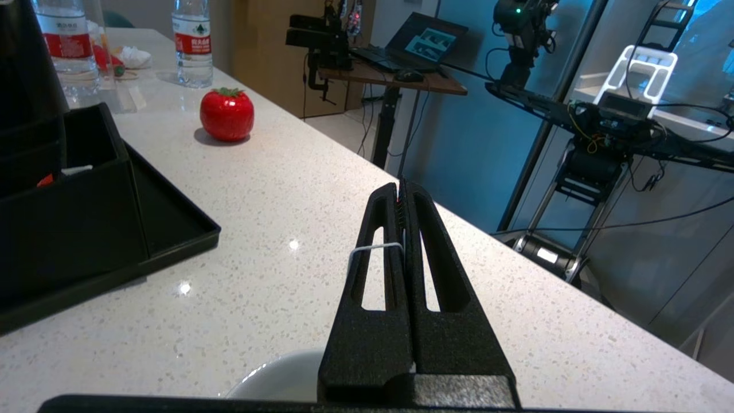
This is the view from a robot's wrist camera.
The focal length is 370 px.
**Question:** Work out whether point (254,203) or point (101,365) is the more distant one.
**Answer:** point (254,203)

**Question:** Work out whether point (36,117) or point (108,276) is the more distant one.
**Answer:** point (36,117)

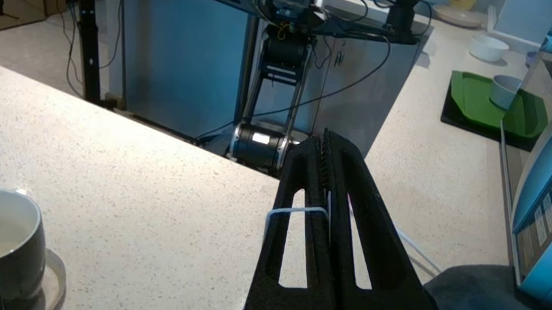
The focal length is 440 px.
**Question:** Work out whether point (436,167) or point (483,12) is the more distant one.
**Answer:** point (483,12)

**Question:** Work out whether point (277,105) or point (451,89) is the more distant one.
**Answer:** point (277,105)

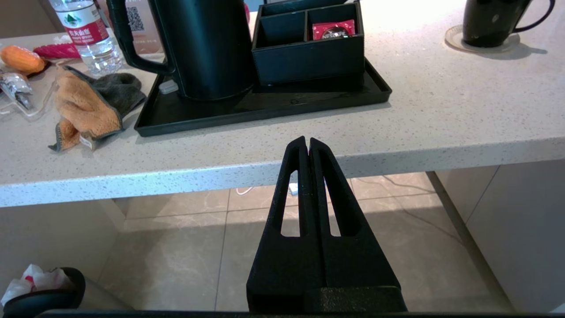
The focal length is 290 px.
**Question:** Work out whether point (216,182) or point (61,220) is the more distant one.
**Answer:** point (61,220)

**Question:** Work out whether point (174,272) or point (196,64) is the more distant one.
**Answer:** point (174,272)

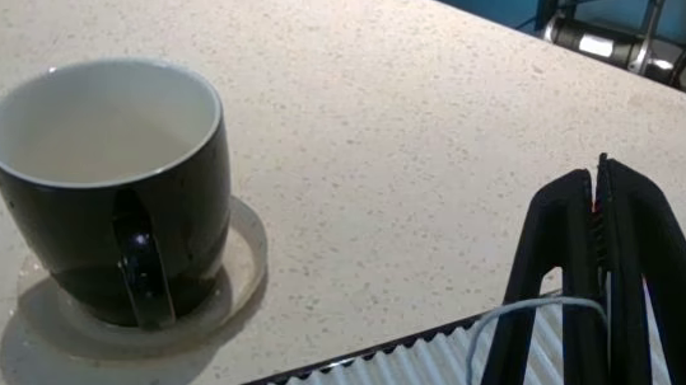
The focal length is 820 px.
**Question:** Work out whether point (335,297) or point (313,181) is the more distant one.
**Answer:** point (313,181)

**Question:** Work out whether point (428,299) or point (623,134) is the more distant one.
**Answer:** point (623,134)

